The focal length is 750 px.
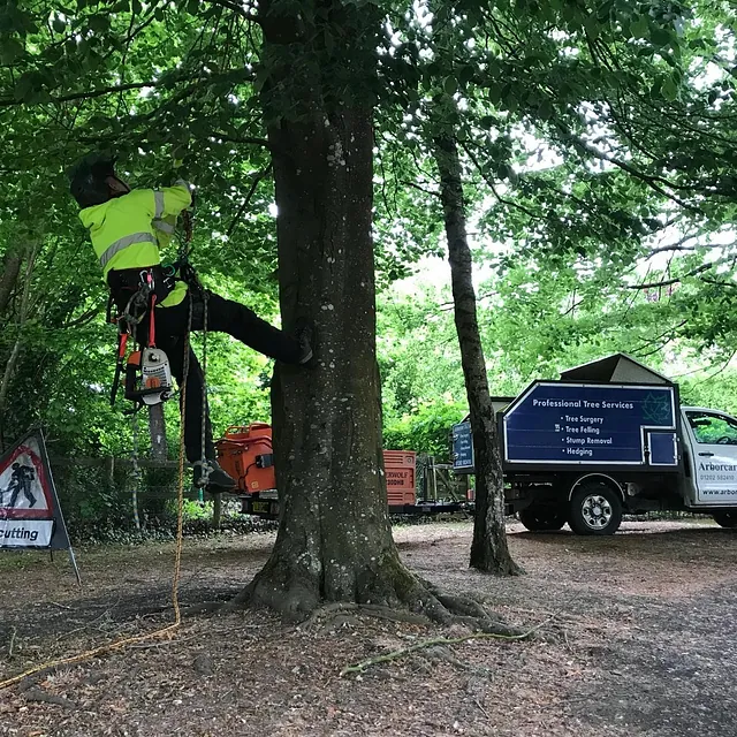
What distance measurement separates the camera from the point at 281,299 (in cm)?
587

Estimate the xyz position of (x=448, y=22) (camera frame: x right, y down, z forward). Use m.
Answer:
(0.63, -2.72, 5.85)

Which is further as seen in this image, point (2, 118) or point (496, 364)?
point (496, 364)

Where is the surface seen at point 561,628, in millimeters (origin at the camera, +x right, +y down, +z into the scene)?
(1379, 1857, 5332)

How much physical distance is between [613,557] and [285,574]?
638cm

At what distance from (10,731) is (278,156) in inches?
170

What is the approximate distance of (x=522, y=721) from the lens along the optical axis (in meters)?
3.69

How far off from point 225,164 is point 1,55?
427 centimetres

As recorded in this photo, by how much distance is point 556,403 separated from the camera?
1288 cm

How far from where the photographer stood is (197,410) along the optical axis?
17.9 feet

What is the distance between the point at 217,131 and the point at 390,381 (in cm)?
2521

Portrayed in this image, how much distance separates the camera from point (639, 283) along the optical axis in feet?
53.0

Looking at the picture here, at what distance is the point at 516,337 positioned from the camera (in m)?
15.9

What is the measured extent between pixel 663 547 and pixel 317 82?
9350 millimetres

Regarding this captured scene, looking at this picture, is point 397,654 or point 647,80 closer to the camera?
point 397,654

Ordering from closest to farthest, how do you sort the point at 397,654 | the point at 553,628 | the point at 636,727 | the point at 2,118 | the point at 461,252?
the point at 636,727 < the point at 397,654 < the point at 553,628 < the point at 2,118 < the point at 461,252

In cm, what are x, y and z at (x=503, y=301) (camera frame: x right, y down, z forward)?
(303, -151, 1670)

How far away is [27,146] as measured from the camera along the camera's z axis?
7.66 meters

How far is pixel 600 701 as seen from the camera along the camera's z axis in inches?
157

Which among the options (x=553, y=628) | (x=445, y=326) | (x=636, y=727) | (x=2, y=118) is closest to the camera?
(x=636, y=727)

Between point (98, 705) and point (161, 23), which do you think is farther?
point (161, 23)

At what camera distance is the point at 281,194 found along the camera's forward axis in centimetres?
591

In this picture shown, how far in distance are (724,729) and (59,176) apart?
7.13 meters
